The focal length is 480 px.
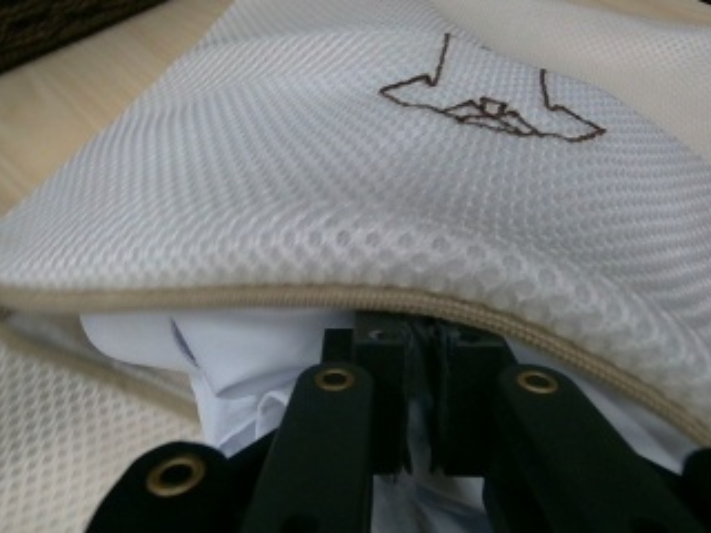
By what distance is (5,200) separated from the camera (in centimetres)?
20.9

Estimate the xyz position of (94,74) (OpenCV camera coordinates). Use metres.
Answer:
(-0.139, -0.103, 0.257)

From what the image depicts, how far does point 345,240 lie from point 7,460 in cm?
10.9

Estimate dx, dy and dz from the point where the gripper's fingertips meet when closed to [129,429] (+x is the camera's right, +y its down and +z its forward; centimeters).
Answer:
(-7.5, 4.1, 2.7)

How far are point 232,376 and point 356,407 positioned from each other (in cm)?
4.6

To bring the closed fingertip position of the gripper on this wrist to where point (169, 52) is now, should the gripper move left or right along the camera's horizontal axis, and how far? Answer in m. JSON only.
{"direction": "left", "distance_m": 0.113}

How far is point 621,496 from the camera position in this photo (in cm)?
4.8

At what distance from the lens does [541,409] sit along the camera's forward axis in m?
0.062

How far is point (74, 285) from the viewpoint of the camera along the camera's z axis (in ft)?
0.317

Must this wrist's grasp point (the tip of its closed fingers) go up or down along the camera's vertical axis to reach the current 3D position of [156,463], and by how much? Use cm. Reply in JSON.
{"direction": "down", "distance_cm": 1.7}

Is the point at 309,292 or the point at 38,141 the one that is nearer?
the point at 309,292

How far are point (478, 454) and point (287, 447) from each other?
33 millimetres

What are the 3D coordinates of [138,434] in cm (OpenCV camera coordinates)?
(-6.2, 4.8, 13.9)

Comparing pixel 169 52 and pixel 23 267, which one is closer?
pixel 23 267

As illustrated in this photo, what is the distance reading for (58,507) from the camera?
0.395 feet

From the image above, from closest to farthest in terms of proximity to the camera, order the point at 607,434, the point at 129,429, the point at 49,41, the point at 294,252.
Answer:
the point at 607,434
the point at 294,252
the point at 129,429
the point at 49,41

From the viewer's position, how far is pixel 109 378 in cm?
14.5

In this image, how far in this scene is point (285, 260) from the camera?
8.3 cm

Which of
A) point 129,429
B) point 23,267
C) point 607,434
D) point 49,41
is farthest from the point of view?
point 49,41

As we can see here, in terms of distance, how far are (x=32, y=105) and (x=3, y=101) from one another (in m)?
0.015

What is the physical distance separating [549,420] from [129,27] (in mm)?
314

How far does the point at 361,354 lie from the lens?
0.075 metres

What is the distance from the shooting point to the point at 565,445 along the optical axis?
2.19 inches

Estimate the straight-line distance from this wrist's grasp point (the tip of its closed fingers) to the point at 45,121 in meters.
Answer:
0.219

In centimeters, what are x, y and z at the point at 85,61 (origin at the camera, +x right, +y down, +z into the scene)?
(-14.8, -11.2, 26.3)

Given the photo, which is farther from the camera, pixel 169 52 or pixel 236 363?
pixel 169 52
